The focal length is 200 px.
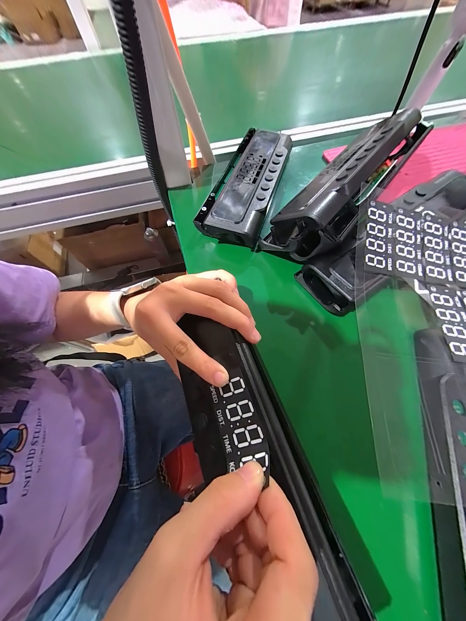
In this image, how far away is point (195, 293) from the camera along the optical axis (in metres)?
0.17

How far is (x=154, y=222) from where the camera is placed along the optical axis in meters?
0.93

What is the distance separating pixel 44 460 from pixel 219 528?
0.742 ft

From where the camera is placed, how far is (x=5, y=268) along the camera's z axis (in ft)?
0.77

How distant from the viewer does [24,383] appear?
205 mm

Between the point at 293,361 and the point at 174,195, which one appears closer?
the point at 293,361

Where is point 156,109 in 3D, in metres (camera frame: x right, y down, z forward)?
(-0.091, -0.238, 0.232)

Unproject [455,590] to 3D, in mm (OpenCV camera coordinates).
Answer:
(138, 174, 122)

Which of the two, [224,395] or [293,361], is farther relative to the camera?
[293,361]

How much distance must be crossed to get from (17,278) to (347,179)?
0.40 m

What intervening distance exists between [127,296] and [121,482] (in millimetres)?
316

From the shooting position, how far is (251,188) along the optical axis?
0.26 meters

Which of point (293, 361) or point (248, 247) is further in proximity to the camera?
point (248, 247)

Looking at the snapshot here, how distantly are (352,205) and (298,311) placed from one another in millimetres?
135

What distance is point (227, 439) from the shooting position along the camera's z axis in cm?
13.9

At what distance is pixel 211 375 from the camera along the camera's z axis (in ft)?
0.49

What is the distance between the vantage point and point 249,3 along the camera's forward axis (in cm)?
75.1

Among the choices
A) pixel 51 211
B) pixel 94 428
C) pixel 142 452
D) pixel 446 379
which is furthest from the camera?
pixel 51 211

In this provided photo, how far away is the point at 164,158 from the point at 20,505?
419 millimetres

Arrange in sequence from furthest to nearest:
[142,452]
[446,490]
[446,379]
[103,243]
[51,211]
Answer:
1. [103,243]
2. [51,211]
3. [142,452]
4. [446,379]
5. [446,490]

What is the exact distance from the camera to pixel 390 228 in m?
0.20

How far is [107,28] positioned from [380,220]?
1.30 m

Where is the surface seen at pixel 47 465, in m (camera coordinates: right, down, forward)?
(-0.196, 0.164, 0.207)
